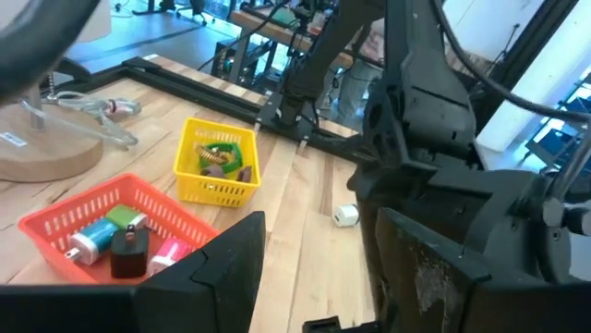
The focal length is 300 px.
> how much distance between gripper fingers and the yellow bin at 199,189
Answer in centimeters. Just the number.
32.2
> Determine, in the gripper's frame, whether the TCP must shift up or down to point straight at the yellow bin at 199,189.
down
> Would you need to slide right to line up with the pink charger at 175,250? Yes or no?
No.
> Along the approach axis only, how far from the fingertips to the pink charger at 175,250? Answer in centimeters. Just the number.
16.7
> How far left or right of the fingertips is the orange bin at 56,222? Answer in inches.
left 9.4
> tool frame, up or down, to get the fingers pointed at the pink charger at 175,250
down
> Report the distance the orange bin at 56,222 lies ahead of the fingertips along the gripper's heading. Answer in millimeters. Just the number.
150
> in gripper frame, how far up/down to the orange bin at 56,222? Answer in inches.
down 3.5
